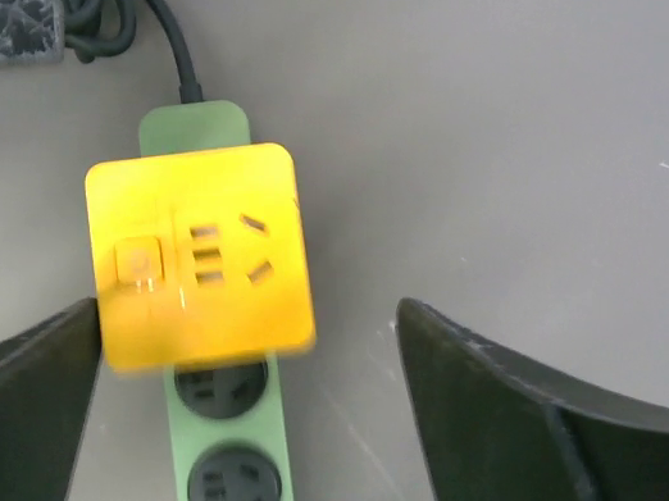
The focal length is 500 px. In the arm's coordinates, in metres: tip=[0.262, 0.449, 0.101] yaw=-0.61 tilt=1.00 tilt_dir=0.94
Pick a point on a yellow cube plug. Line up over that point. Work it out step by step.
Yellow cube plug: at (198, 256)
Spot straight below the gripper: (251, 309)
Gap right in the picture ≈ -0.015 m
Gap up in the picture ≈ 0.014 m
Picture right, in the arm's axes = (cos(yaw), sin(yaw)) = (cos(-0.61), sin(-0.61)) = (0.820, -0.573)
Picture up, in the arm's axes = (-sin(yaw), cos(yaw)) = (0.573, 0.820)
Move = gap right · picture right + gap up · picture up = -0.015 · (0.820, -0.573) + 0.014 · (0.573, 0.820) = (-0.004, 0.020) m
Goal = tip + move = (0.262, 0.449) + (-0.004, 0.020) = (0.258, 0.469) m
Length of the move = √((-0.004)² + 0.020²) = 0.02040 m
Lined up before the move (within 0.02 m)? 0.02040 ≥ 0.02, so no
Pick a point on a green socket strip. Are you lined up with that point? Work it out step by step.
Green socket strip: at (232, 469)
Spot straight below the gripper: (251, 309)
Gap right in the picture ≈ -0.007 m
Gap up in the picture ≈ -0.062 m
Picture right, in the arm's axes = (cos(yaw), sin(yaw)) = (cos(-0.61), sin(-0.61)) = (0.820, -0.573)
Picture up, in the arm's axes = (-sin(yaw), cos(yaw)) = (0.573, 0.820)
Move = gap right · picture right + gap up · picture up = -0.007 · (0.820, -0.573) + (-0.062) · (0.573, 0.820) = (-0.041, -0.047) m
Goal = tip + move = (0.262, 0.449) + (-0.041, -0.047) = (0.221, 0.402) m
Length of the move = √((-0.041)² + (-0.047)²) = 0.062 m
Lined up (within 0.02 m)? 0.062 ≥ 0.02, so no
